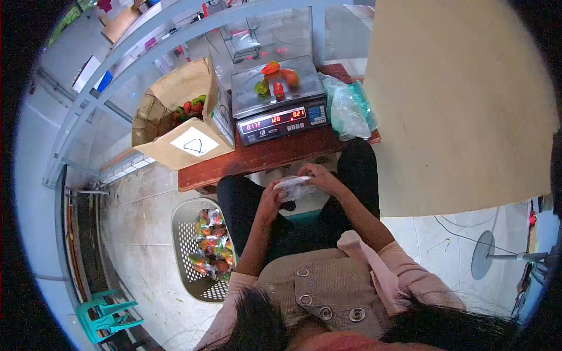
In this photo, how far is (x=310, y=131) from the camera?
0.644 meters

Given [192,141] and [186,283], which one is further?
[186,283]

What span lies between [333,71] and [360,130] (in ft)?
1.097

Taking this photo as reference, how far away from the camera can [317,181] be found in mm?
519

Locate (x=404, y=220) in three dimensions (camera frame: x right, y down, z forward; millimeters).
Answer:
(689, 291, 885)

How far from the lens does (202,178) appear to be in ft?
2.258

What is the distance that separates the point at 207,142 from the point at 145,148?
0.228 m

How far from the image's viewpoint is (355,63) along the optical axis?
1193mm

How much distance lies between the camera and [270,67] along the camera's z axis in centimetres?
59.4

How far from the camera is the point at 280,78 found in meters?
0.608

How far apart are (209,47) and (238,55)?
0.691 m

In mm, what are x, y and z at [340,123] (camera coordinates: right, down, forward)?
(184, -176, 611)

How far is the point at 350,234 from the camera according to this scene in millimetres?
392

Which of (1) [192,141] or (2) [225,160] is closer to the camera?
(1) [192,141]

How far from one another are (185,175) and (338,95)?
704mm

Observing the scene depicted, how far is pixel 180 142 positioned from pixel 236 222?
319 mm

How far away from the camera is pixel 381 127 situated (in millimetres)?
652

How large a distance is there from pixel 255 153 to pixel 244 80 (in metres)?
0.303

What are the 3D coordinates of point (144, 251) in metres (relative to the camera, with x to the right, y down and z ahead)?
(-1.224, 0.679, 1.047)

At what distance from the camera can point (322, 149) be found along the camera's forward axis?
645 millimetres
